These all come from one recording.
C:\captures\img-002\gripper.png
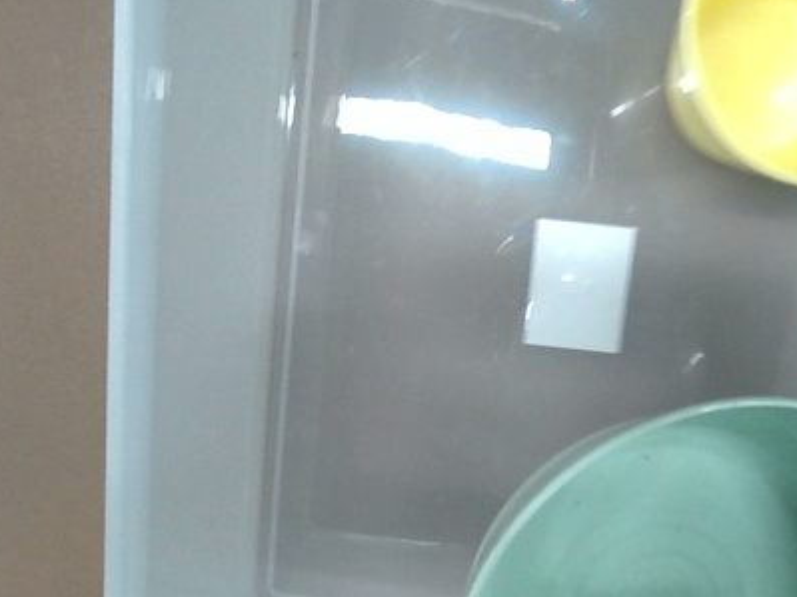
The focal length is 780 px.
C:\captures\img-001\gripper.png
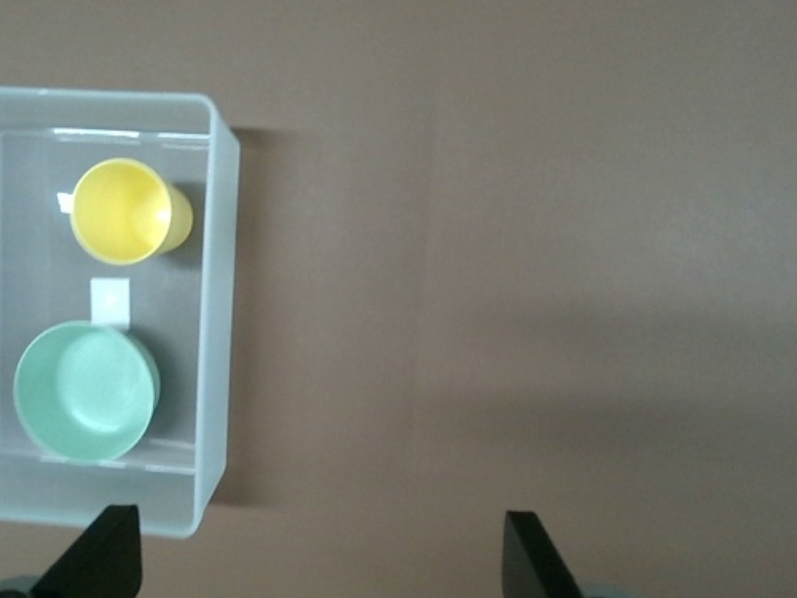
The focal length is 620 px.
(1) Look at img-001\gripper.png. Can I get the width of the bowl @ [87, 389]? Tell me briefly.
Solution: I'd put it at 0.119m.
